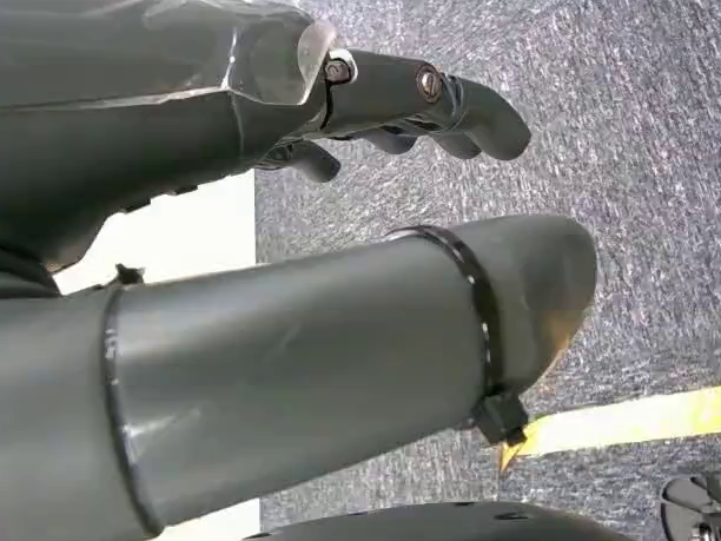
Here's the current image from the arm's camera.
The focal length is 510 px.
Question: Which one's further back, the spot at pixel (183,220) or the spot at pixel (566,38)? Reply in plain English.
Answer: The spot at pixel (183,220) is farther.

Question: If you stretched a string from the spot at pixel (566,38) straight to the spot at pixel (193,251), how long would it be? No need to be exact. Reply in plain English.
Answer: About 885 mm.

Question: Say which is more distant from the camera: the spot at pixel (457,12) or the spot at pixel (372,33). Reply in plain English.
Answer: The spot at pixel (372,33) sits farther back.

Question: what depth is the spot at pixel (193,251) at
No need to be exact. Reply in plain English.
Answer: The camera is 1205 mm from the spot at pixel (193,251).

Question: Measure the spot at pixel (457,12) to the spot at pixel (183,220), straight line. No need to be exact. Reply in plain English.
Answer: About 754 mm, straight-line.

